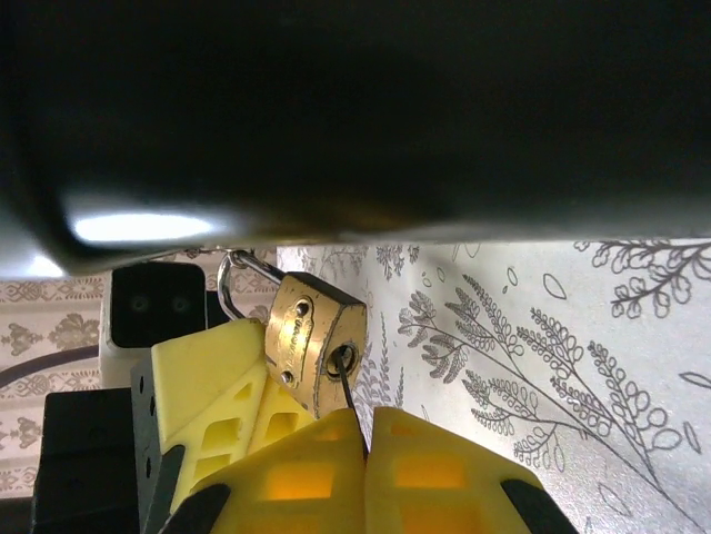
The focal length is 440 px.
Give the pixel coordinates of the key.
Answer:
(349, 399)

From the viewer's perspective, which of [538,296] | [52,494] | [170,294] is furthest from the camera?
[170,294]

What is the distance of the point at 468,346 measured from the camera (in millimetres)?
115

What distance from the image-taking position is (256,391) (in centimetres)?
12.3

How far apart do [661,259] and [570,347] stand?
2.4cm

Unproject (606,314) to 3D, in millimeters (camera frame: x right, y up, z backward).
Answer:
(41, -8, -71)

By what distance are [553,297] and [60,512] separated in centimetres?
16.6

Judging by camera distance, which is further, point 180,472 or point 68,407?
point 68,407

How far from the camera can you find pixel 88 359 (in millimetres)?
646

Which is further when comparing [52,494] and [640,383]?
[52,494]

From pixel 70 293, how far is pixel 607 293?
727 mm

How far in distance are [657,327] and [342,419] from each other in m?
0.055

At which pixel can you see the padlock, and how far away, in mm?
(313,334), 105 mm

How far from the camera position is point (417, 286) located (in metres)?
0.147

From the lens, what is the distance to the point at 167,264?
21.1 cm

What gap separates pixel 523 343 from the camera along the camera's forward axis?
3.65 inches

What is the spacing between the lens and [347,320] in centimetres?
10.4

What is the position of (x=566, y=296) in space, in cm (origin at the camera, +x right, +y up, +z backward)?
(3.9, -0.6, -8.0)

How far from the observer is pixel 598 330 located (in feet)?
0.240
